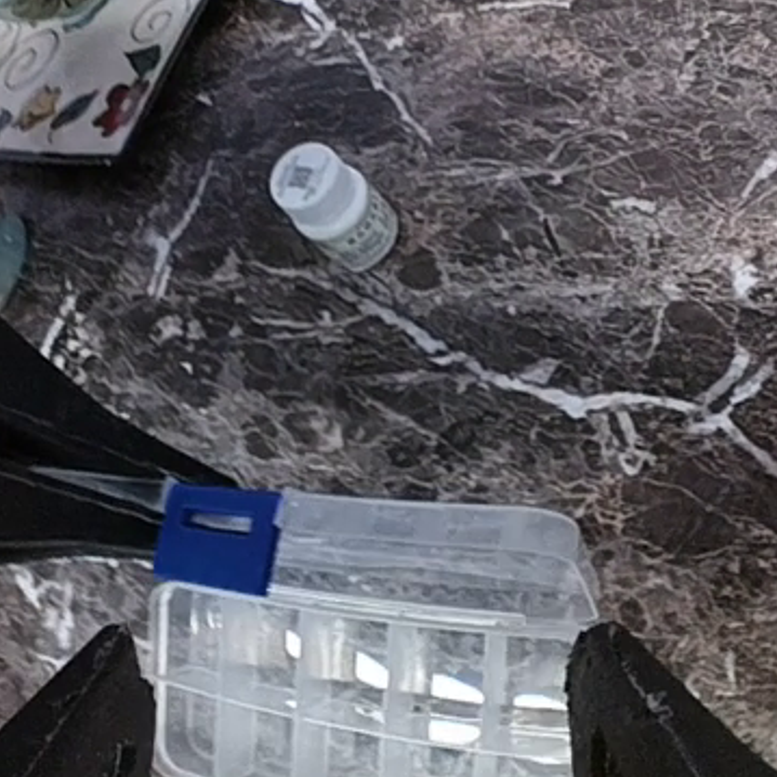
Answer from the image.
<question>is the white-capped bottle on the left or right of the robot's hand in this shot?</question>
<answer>Left.</answer>
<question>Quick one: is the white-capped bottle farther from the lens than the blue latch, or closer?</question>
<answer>Farther.</answer>
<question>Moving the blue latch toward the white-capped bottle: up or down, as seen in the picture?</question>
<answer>Up.</answer>
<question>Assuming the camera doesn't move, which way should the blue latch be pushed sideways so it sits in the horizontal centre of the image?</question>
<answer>Right.</answer>
